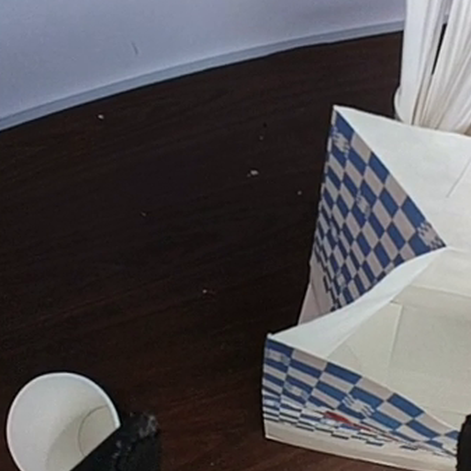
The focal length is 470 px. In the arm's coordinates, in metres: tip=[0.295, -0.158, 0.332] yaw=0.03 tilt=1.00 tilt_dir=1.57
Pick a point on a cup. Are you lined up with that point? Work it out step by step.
Cup: pixel (60, 417)
Going straight down, the gripper lands at: (291, 459)
Error right in the picture ≈ -0.188 m
Error up in the picture ≈ 0.016 m
Picture right, in the arm's axes = (cos(yaw), sin(yaw)) = (cos(0.03), sin(0.03)) = (1.000, 0.030)
Picture up, in the arm's axes = (-sin(yaw), cos(yaw)) = (-0.030, 1.000)
Move = error right · picture right + error up · picture up = -0.188 · (1.000, 0.030) + 0.016 · (-0.030, 1.000) = (-0.188, 0.010) m
Goal = tip + move = (0.295, -0.158) + (-0.188, 0.010) = (0.107, -0.148) m
Length of the move = √((-0.188)² + 0.010²) = 0.188 m
Lined up (within 0.02 m)? 0.188 ≥ 0.02, so no
